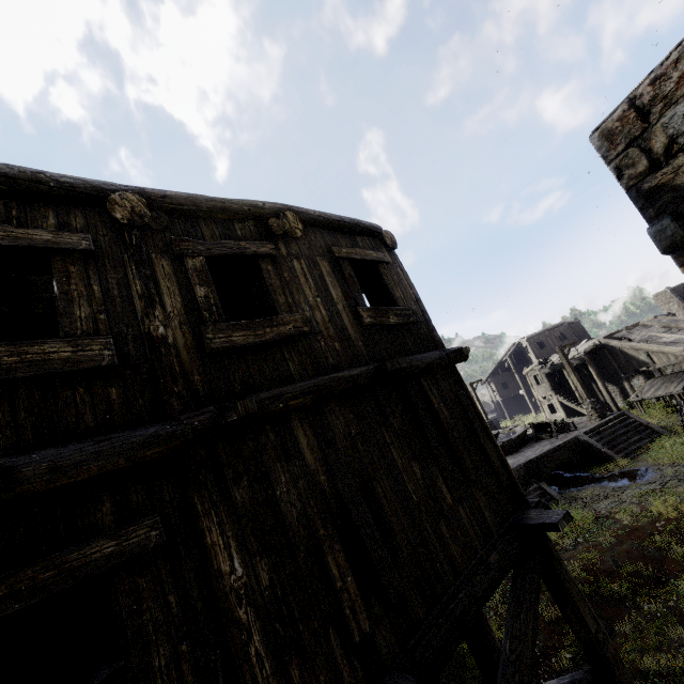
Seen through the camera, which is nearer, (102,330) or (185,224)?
(102,330)

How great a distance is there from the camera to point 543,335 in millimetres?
39750

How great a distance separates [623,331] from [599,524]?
22.5 meters

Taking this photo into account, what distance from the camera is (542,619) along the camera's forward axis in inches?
350

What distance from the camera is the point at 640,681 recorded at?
663cm

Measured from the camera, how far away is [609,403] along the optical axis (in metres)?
26.0

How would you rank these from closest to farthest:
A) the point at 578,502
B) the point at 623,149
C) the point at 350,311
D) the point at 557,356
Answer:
the point at 623,149 < the point at 350,311 < the point at 578,502 < the point at 557,356

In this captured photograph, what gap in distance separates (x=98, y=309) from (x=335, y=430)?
2674 millimetres

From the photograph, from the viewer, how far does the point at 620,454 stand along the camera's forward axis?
17188mm

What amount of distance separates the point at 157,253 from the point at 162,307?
70cm

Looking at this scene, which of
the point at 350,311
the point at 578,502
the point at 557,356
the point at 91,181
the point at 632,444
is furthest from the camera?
the point at 557,356

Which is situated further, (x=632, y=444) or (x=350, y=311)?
(x=632, y=444)

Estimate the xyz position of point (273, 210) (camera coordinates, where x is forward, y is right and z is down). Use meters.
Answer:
(5.09, -1.03, -1.96)

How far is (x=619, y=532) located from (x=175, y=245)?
49.7 ft

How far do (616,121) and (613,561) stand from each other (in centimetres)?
1238

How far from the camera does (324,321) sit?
4750 mm

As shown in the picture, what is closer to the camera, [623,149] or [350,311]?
[623,149]

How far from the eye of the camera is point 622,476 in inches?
603

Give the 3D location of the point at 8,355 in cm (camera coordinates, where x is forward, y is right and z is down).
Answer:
(258, -252, 10)

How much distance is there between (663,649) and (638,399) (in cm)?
2103

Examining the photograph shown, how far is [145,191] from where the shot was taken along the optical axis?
3992mm

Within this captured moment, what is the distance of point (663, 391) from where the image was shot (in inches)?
866

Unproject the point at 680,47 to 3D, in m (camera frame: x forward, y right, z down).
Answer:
(2.54, 2.52, -2.19)
